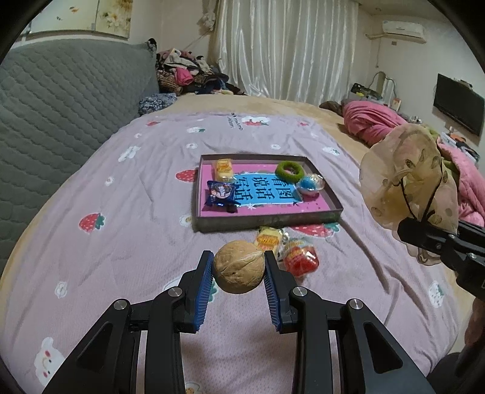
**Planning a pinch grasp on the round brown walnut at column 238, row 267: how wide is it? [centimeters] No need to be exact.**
Just about 3 centimeters.

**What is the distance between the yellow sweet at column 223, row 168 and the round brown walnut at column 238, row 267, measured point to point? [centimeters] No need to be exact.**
Roughly 36 centimeters in a straight line.

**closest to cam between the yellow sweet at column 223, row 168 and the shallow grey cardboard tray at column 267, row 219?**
The shallow grey cardboard tray, by the look of it.

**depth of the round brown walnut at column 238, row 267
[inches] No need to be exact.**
4 inches from the camera.

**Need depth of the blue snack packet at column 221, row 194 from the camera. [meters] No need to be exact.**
It's roughly 0.37 meters from the lens.

